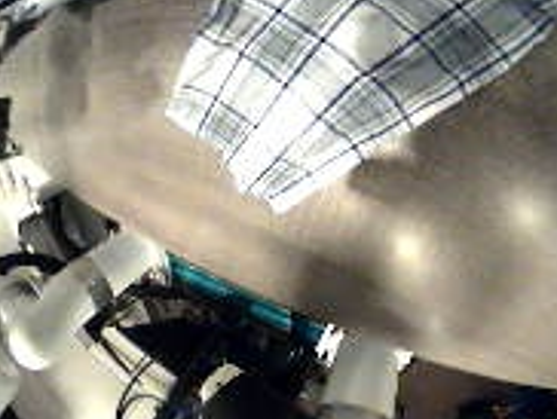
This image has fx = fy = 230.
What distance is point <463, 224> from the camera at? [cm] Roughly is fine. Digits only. 12
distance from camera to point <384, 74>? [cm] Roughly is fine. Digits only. 10
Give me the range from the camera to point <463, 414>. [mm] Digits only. 1081
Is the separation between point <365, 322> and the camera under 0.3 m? Yes.
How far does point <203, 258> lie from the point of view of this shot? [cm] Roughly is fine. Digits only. 24
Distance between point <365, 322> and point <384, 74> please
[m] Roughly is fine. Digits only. 0.19
